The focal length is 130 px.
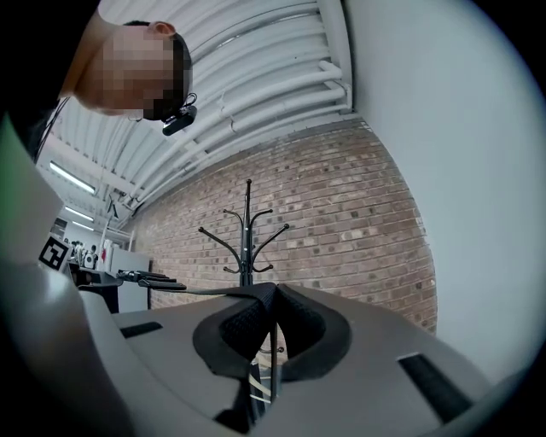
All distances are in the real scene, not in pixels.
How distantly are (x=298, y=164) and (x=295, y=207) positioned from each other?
1.219ft

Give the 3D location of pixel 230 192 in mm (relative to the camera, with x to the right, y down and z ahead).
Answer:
(-394, -237, 1091)

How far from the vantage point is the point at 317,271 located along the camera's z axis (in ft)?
2.130

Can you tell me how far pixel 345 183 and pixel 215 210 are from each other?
1.048 meters

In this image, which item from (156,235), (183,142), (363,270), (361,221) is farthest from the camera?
(156,235)

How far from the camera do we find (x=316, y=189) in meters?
0.814

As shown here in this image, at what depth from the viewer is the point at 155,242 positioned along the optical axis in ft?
4.463

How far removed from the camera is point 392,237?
0.558m

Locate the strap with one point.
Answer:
(170,288)

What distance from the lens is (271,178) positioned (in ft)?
3.203

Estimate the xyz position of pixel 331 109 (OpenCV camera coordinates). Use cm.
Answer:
(47.4, -92.6, 84.2)

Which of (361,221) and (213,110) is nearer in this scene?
(361,221)

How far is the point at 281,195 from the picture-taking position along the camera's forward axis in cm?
89.3

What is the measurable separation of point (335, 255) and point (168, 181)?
6.924ft

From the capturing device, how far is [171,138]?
1095mm

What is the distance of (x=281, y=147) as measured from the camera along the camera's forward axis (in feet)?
3.534

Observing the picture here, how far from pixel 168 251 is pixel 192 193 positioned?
720mm

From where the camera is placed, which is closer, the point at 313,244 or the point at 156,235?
the point at 313,244
